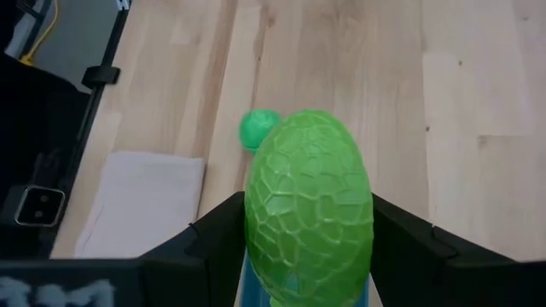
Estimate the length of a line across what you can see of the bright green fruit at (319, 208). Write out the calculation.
Actual span ≈ 3.7 cm
Opposite edges: (246, 210), (372, 207)
Span in pixels = sqrt((372 - 246)^2 + (210 - 207)^2) = 126 px
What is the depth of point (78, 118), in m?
0.405
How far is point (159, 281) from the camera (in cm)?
4.0
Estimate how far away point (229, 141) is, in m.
0.324
